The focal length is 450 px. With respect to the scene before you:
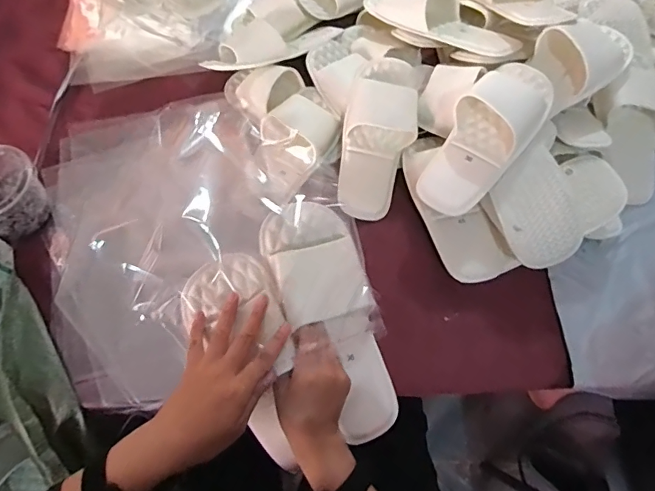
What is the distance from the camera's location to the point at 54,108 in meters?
0.698

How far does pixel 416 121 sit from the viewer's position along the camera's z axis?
24.91 inches

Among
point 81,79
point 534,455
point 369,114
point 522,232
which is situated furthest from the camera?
point 534,455

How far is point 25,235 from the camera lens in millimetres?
600

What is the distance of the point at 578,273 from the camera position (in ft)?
1.983

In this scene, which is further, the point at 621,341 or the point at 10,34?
the point at 10,34

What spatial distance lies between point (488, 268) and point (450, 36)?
35.1 centimetres

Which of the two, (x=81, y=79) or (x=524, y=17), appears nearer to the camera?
(x=524, y=17)

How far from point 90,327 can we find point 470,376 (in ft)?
1.528

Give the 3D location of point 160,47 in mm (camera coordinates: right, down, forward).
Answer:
(-282, -335, 770)

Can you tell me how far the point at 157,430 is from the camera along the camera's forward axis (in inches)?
15.70

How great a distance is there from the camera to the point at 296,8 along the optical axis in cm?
75.4

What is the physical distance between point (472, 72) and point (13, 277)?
0.653 m

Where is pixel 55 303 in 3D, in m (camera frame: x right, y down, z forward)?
(-0.338, 0.072, 0.563)

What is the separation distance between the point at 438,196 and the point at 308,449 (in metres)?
0.333

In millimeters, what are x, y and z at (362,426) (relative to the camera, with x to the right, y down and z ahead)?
(39, 201, 504)

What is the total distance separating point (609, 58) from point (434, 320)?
428mm

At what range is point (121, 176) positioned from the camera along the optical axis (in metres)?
0.612

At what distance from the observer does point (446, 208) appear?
1.876ft

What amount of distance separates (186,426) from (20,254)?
0.372 m

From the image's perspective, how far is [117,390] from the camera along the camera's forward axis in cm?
53.5

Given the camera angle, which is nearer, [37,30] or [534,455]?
[37,30]

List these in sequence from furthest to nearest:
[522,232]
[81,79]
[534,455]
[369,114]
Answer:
[534,455] > [81,79] > [369,114] > [522,232]
